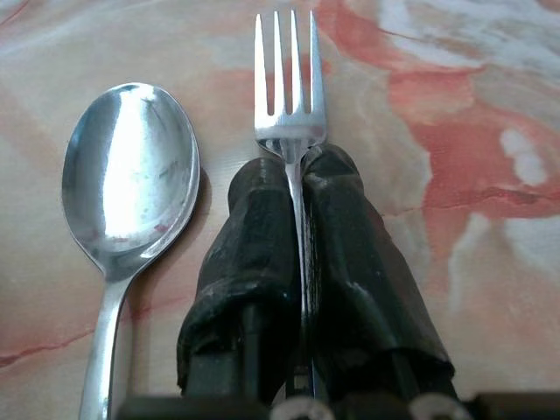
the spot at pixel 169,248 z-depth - 0.102 m
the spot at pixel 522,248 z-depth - 0.100 m
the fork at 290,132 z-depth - 0.122 m
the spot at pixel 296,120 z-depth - 0.125 m
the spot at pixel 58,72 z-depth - 0.157 m
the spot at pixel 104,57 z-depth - 0.161 m
